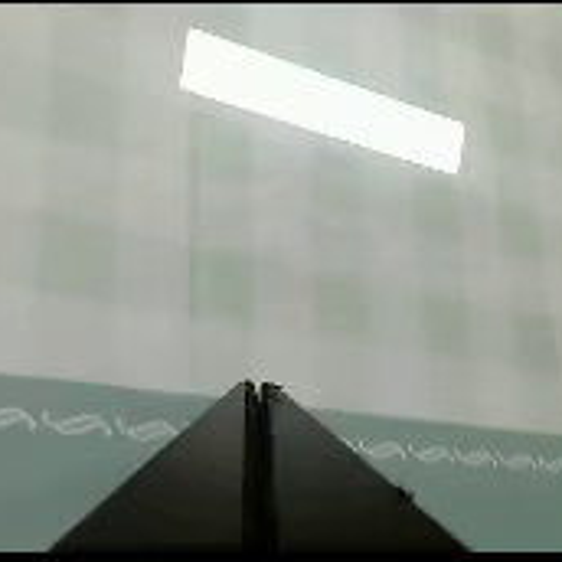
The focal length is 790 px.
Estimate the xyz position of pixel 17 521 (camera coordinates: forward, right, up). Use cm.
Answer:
(32.9, -11.1, -10.2)

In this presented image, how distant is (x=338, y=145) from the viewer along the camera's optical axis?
19.22 inches

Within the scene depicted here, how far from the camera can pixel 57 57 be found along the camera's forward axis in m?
0.403

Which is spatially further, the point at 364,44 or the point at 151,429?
the point at 364,44

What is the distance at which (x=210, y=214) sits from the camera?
1.394 ft

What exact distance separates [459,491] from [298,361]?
0.416 feet

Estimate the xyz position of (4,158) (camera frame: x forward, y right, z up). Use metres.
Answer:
(0.373, -0.132, 0.059)

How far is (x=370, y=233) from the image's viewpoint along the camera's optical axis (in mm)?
481

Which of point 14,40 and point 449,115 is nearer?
point 14,40

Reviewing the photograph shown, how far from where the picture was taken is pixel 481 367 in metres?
0.498

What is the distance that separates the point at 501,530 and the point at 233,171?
0.263 meters

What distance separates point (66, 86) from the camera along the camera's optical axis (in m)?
0.401

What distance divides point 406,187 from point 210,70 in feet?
0.484

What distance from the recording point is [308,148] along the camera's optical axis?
1.559 ft

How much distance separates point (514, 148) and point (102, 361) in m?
0.357

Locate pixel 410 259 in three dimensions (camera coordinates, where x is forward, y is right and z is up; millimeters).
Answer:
(493, 81, 13)

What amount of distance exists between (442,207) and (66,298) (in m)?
0.264

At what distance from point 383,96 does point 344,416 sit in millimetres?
218

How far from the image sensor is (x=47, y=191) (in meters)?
0.380

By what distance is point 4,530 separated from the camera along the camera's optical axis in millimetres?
325
